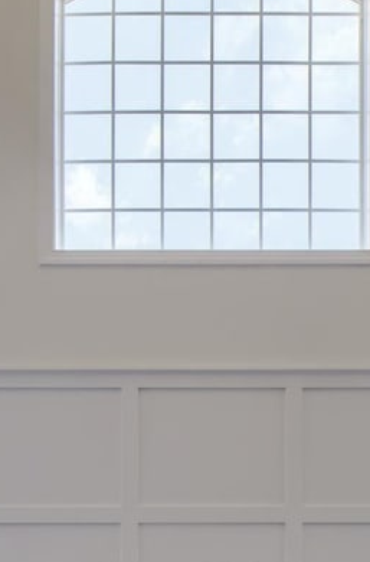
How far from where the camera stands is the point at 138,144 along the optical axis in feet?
18.9

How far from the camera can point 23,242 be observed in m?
5.52

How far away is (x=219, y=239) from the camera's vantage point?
225 inches

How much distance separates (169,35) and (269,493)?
8.43ft

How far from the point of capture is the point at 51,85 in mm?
5603

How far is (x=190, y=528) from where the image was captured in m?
5.30

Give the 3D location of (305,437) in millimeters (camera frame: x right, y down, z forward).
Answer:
(638, 824, 5354)

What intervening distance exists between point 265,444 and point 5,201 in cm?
189

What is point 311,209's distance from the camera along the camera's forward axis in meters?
5.70

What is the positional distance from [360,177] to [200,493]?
1933mm

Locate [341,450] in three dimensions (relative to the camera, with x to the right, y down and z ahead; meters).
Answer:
(0.83, 0.89, 5.34)

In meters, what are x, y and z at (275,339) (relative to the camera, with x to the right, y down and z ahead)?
(0.48, 0.31, 5.41)

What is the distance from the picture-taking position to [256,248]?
18.6 feet

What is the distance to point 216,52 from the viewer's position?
5.80 metres

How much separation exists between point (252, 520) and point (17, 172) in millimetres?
2224

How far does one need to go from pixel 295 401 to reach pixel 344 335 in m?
0.44

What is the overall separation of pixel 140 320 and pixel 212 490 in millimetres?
974

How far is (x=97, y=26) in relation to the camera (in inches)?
230
